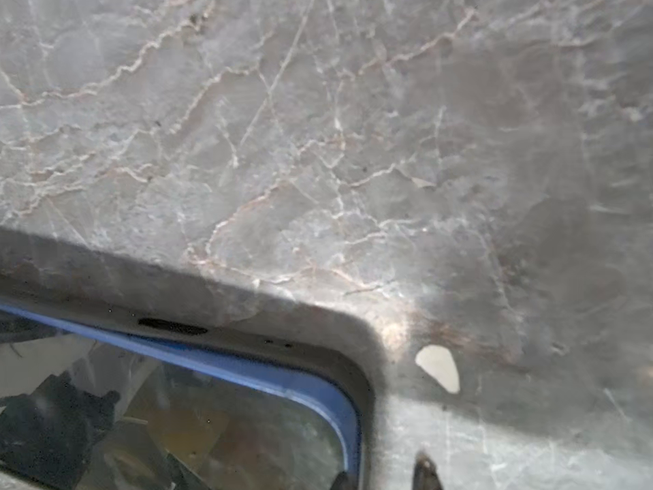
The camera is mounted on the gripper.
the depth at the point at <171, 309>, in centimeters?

Looks like 13.5 cm.

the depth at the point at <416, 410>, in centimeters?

Looks like 11.2 cm.

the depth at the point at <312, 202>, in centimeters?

Looks like 10.7 cm.

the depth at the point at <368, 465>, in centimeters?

Looks like 11.9 cm.

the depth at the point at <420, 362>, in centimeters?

Looks like 10.8 cm.

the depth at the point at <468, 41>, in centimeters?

Looks like 8.3 cm.

